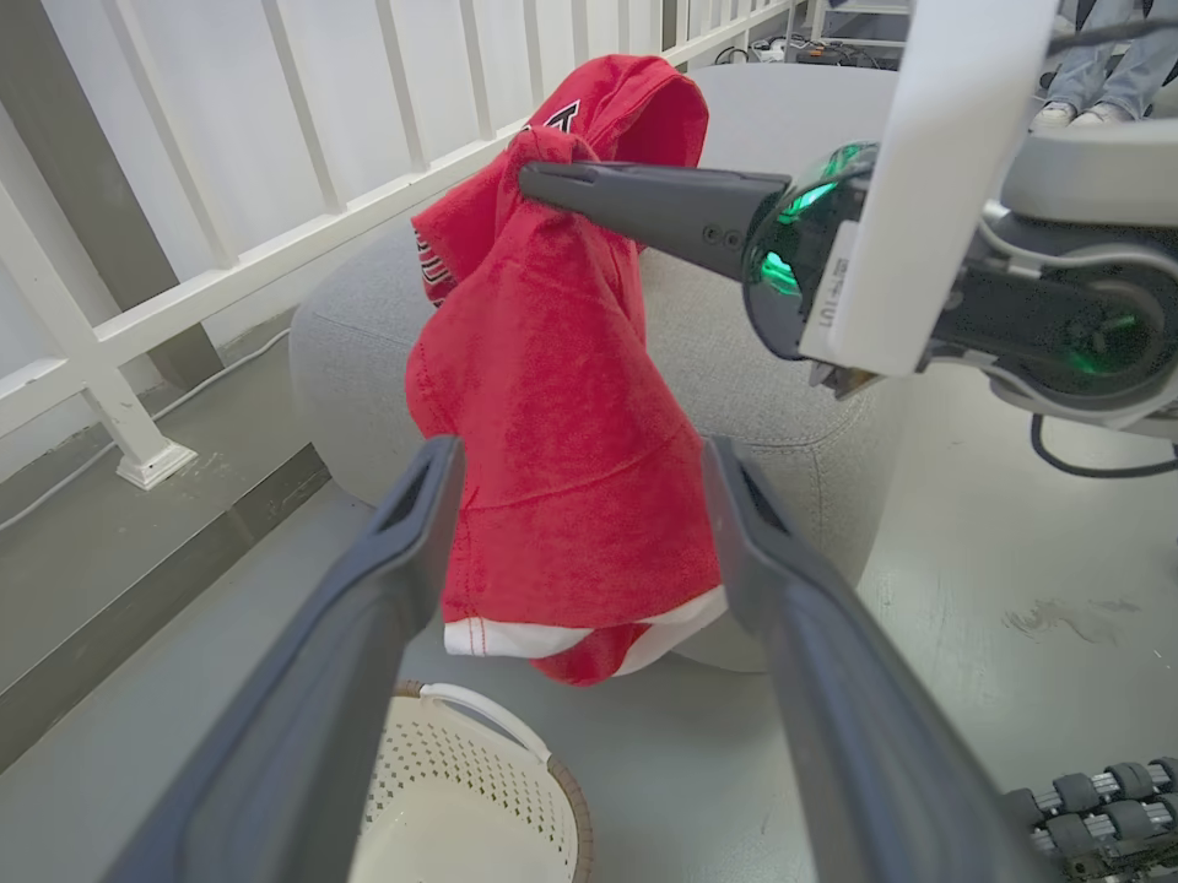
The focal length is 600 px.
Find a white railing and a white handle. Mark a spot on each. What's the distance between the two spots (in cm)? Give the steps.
White railing: pixel (102, 345), depth ≈ 65.8 cm
White handle: pixel (450, 694), depth ≈ 43.2 cm
Gap across the image ≈ 52.1 cm
Depth gap = 65.8 - 43.2 = 22.6 cm
Distance = √(gap across the image² + depth gap²) = √(52.1² + 22.6²) = 56.8 cm
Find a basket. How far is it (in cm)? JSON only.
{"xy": [473, 817], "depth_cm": 50.5}
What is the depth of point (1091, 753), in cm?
51.8
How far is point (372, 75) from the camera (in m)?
1.137
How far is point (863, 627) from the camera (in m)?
0.067
